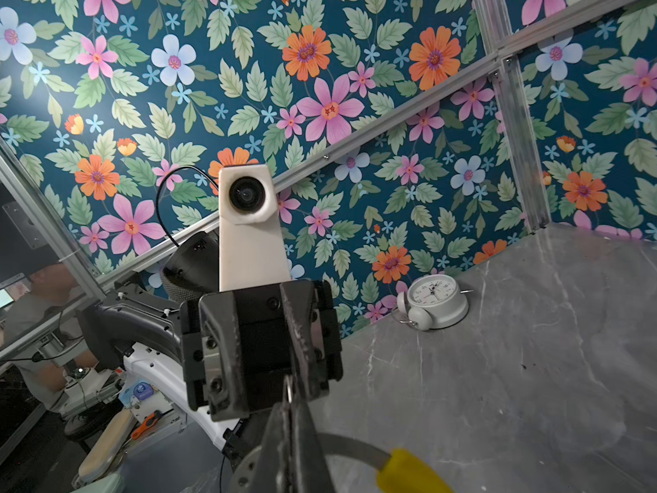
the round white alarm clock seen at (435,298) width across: 0.116 m
